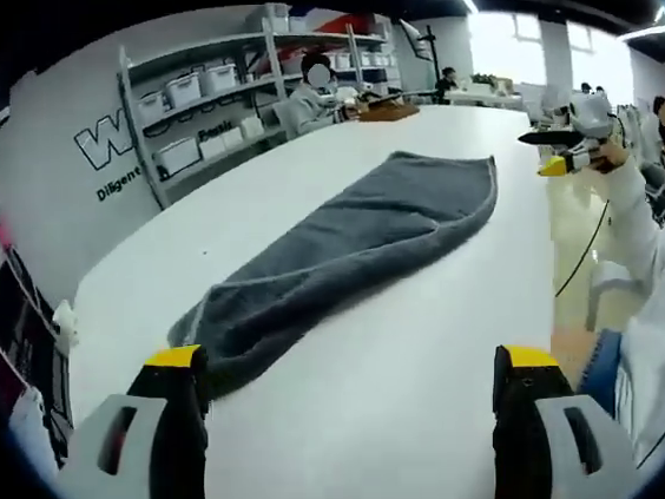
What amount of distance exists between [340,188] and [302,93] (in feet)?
4.297

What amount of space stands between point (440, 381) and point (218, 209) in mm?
702

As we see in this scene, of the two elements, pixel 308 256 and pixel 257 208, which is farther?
pixel 257 208

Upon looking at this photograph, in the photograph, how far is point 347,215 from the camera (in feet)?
1.515

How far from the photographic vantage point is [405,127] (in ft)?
3.385

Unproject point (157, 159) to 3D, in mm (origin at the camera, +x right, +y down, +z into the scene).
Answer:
(-1639, -803, 1789)

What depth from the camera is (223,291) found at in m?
0.337

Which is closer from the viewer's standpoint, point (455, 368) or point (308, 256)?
point (455, 368)

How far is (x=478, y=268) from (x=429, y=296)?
8.5 centimetres

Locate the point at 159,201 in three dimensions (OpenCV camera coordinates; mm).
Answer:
(-1797, -477, 2104)

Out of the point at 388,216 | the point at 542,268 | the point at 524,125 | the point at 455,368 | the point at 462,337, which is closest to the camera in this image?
the point at 455,368

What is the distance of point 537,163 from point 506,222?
38.7 centimetres

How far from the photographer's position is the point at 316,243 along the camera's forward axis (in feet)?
1.345

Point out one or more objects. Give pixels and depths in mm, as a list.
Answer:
- dark grey towel (355, 235): 408 mm
- person (313, 93): 1465 mm
- white table (438, 347): 231 mm
- wooden tray (387, 110): 1262 mm

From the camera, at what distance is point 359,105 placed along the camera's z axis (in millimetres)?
1385

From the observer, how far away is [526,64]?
117.28 inches

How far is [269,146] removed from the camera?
9.495 ft

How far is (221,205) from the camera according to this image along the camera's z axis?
70.2 centimetres
